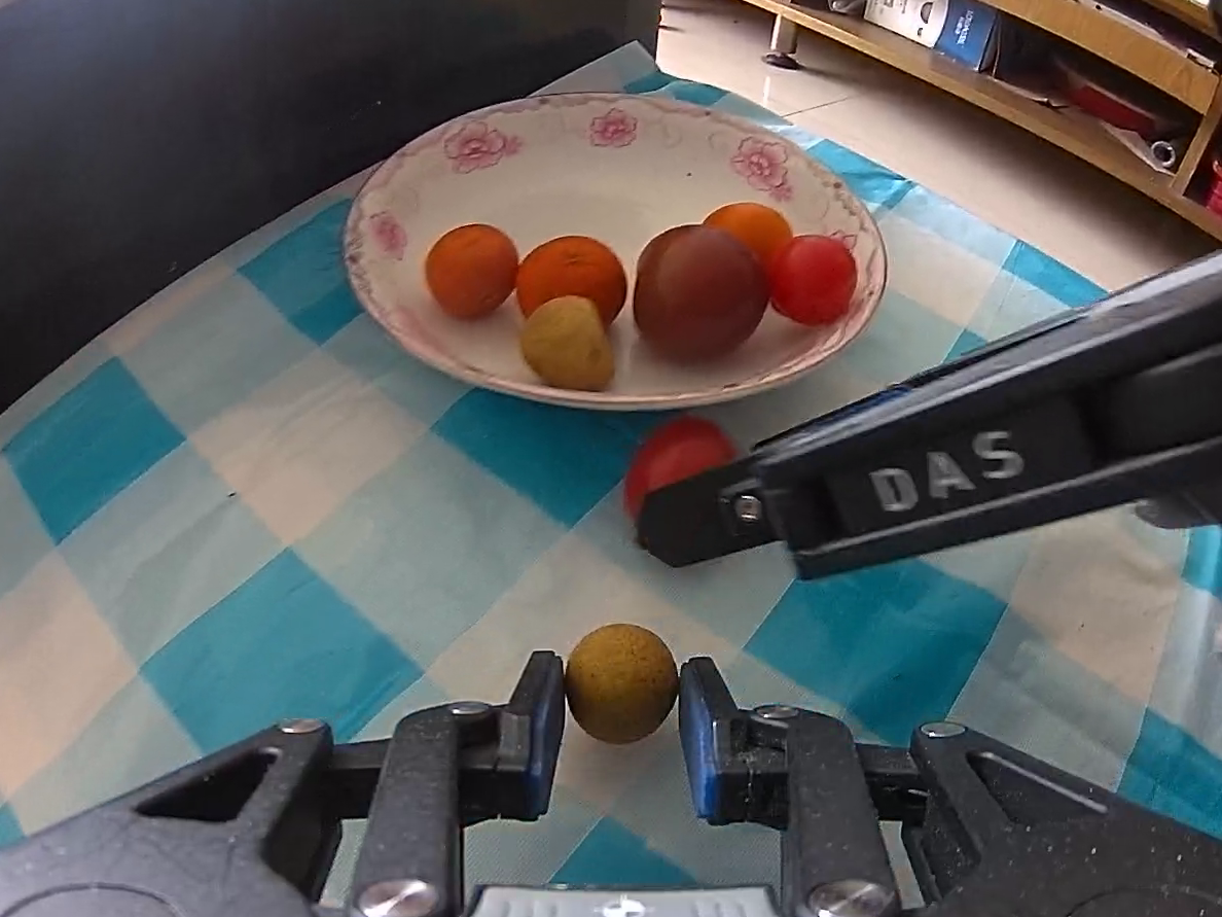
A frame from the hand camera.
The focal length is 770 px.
**Robot gripper fingers open to 7 centimetres: is the dark plum too wide to fit between them? Answer yes or no.**
No

**Which way does the dark plum have to go in the picture to reach the small brown round fruit at (621, 697)? Up or down?**
Down

**In image coordinates, must the white flowered bowl at (575, 131) move up or down to reach the dark plum?**
Down

**Look at the small brown round fruit at (621, 697). Is the white flowered bowl at (575, 131) closer to the camera than that, or farther?**
Farther

**To reach where the small brown round fruit at (621, 697) sits, must the dark plum move closer to the camera or farther from the camera?**
Closer

